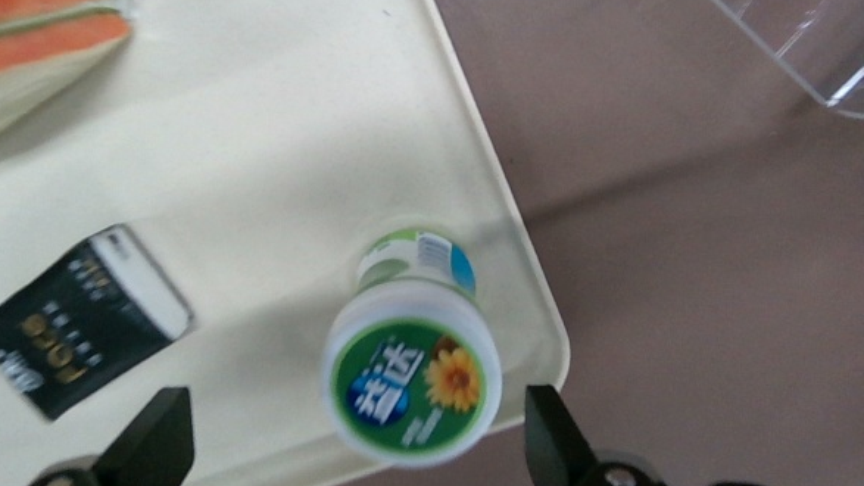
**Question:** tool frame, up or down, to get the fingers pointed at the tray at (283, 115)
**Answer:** To aim directly at the tray at (283, 115), the end effector must shift, in its own frame, up.

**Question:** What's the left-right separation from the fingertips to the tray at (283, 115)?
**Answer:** The side offset from the fingertips to the tray at (283, 115) works out to 1.5 inches to the left.

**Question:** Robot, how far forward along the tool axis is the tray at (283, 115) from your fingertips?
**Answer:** The remaining forward travel before the fingers are even with the tray at (283, 115) is 3.4 inches.

